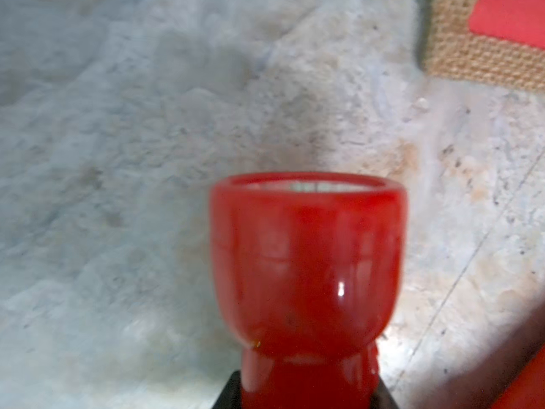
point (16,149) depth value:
9 centimeters
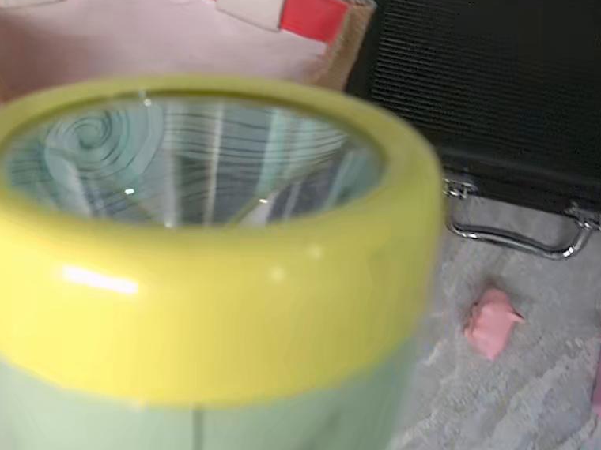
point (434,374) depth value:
47 centimeters
